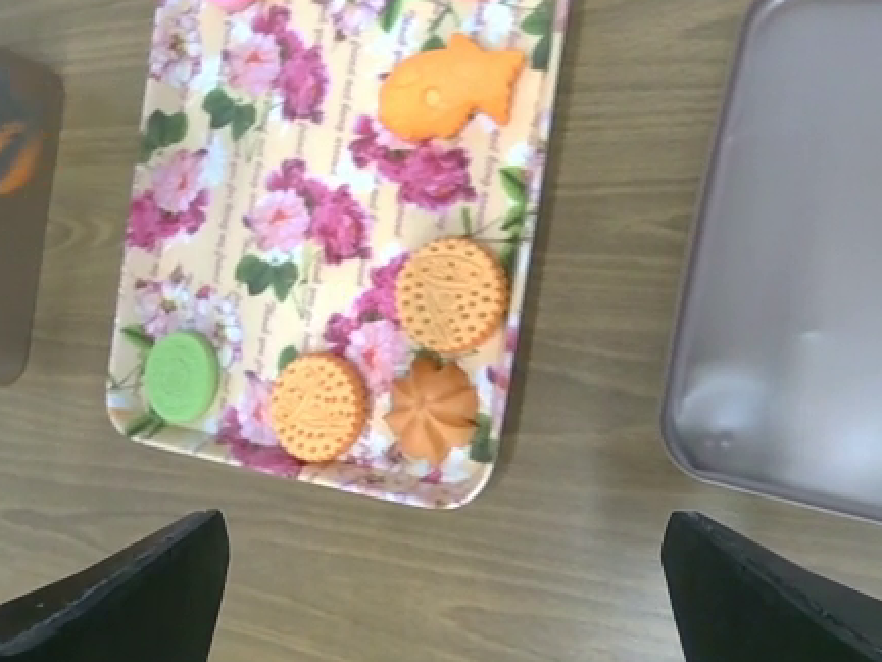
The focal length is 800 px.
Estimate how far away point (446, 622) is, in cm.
34.1
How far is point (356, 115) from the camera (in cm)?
34.8
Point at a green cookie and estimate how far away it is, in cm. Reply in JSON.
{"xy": [182, 374], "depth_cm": 38.6}
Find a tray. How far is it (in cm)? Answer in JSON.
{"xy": [282, 211], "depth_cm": 36.7}
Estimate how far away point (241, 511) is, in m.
0.386
